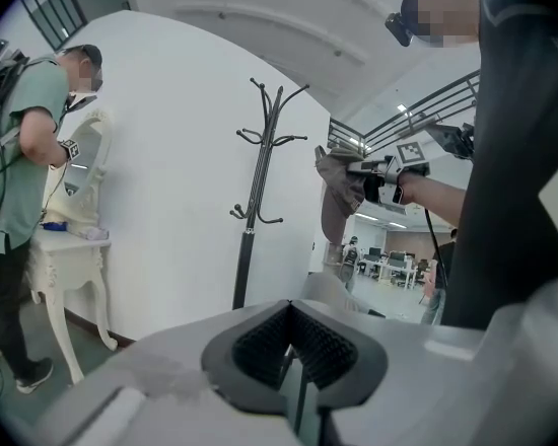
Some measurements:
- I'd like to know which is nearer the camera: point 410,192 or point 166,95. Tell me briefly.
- point 410,192
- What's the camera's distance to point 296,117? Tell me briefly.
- 1.001 m.
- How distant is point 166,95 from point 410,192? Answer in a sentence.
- My estimate is 1.445 m.
